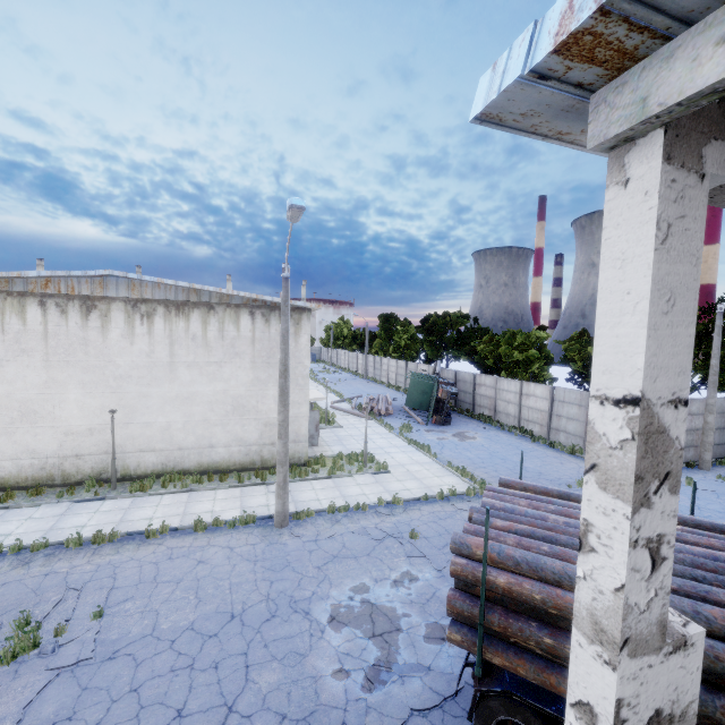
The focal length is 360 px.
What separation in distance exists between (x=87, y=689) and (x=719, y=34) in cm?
1113

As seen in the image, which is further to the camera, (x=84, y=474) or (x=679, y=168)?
(x=84, y=474)

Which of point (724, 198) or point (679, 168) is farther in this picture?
point (724, 198)

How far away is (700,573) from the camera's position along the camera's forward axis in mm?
4883

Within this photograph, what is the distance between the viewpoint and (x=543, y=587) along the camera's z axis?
5.03 metres

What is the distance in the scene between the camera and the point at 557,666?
5047 mm

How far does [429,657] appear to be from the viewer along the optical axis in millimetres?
7594

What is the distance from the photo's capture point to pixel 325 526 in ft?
41.7

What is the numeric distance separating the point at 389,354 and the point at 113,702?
1869 inches

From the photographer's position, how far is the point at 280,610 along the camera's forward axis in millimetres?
8773

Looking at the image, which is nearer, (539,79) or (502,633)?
(539,79)

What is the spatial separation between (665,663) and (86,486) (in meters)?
19.1

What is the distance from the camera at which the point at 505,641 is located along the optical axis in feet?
17.9

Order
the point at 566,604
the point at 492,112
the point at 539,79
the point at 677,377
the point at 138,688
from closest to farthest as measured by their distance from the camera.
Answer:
1. the point at 539,79
2. the point at 677,377
3. the point at 492,112
4. the point at 566,604
5. the point at 138,688

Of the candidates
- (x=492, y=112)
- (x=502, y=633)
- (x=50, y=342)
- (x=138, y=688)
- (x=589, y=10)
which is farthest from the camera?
(x=50, y=342)

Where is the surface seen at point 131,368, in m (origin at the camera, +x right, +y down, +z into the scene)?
(-9.94, 0.27, 15.62)

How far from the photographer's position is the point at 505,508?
679 cm

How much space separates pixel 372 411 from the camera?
3002 cm

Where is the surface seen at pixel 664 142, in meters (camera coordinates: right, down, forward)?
(1.54, -1.13, 1.85)

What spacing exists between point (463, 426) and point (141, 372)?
21.8 meters

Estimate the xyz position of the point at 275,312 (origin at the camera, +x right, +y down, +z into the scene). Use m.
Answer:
(-4.14, -2.41, 17.33)

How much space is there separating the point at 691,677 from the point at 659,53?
3520 millimetres

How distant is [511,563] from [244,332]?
576 inches
